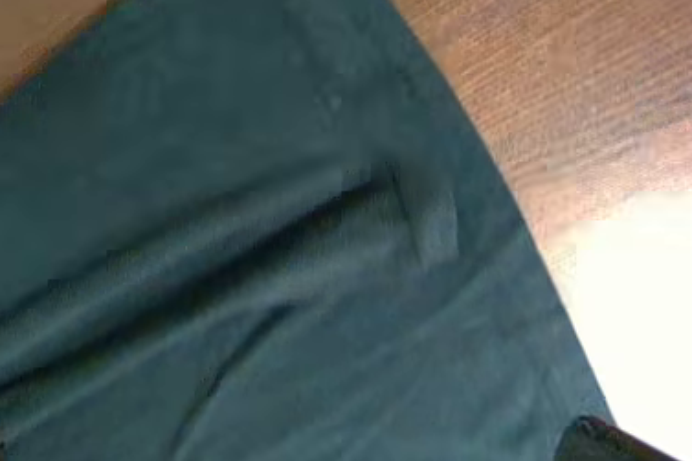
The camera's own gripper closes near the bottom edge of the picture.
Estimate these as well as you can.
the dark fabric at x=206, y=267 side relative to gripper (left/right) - Left.
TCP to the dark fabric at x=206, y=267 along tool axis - 209 mm.
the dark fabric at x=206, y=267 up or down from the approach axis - Down.
